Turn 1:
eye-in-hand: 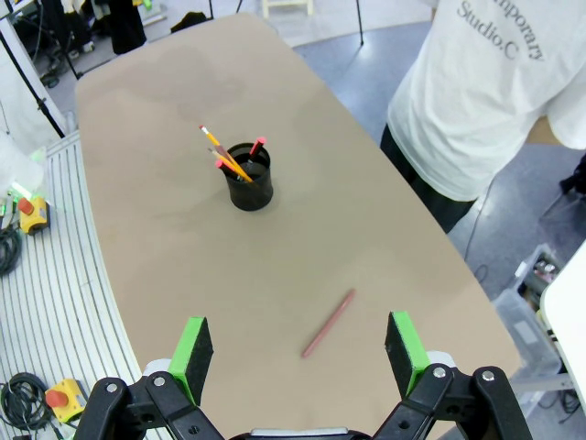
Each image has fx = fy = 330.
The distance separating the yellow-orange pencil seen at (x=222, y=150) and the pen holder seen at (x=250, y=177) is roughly 7.8 cm.
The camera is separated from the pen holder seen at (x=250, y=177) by 58.0 cm.
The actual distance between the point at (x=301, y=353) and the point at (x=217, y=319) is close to 14.8 cm.
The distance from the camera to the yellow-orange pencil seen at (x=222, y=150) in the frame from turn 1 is 52.4 cm.
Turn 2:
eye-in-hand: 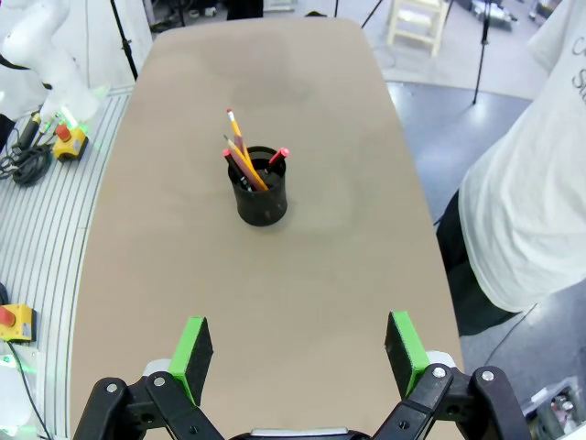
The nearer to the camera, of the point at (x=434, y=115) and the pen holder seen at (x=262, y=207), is the pen holder seen at (x=262, y=207).
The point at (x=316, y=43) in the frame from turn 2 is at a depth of 77.7 cm.
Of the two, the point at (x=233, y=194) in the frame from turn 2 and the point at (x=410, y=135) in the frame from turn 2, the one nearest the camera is the point at (x=233, y=194) in the frame from turn 2.
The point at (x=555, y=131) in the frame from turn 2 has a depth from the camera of 38.0 cm.
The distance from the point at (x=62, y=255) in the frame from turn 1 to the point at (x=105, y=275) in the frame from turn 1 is 15.8 cm.
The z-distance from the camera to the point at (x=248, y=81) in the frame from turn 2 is 69.8 cm.
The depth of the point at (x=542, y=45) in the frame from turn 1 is 36.6 cm.
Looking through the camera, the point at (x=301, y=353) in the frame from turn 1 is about 50.5 cm away.
